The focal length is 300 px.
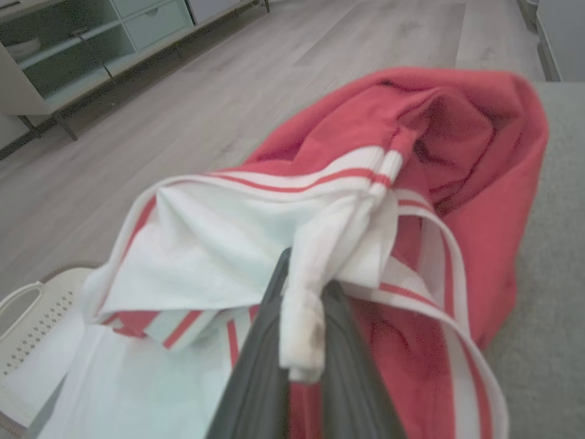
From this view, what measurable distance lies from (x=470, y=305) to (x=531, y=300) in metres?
0.041

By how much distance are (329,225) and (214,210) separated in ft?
0.171

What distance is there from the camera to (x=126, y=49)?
5.038 ft

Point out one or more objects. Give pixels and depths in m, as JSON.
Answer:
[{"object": "garment", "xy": [460, 153], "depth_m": 0.108}, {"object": "wooden floor", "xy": [217, 92], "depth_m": 1.418}, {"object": "white basket", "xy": [17, 341], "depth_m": 0.485}]

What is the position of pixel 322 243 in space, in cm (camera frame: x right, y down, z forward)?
(0.9, 0.7, 8.6)

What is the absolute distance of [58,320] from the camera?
0.557 m

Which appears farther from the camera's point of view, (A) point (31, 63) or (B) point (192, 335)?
(A) point (31, 63)

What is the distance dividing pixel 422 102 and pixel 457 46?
1.508m

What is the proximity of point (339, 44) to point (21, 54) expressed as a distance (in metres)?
1.401

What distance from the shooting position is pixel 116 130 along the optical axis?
1.344 meters

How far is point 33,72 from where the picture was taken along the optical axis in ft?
4.106

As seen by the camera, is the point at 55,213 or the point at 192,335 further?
the point at 55,213

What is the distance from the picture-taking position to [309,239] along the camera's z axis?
3.46 inches

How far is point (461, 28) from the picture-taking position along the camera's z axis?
1409 mm

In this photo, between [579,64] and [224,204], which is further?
[579,64]

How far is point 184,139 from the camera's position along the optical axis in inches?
45.17

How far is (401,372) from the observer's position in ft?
0.293

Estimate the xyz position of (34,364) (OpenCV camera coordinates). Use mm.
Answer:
(-436, 245, 486)
